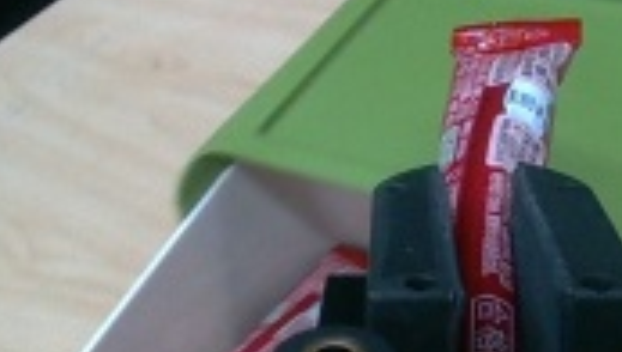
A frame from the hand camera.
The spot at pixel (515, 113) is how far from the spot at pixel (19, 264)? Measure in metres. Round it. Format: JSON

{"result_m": 0.34}

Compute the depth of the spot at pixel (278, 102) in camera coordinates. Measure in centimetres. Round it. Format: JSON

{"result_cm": 25}

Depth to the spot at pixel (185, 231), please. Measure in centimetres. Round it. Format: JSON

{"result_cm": 24}

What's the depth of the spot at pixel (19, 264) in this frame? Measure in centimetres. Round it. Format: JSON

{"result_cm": 42}

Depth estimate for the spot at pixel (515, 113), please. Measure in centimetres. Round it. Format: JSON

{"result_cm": 14}

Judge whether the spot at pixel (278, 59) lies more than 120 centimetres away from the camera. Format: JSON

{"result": false}

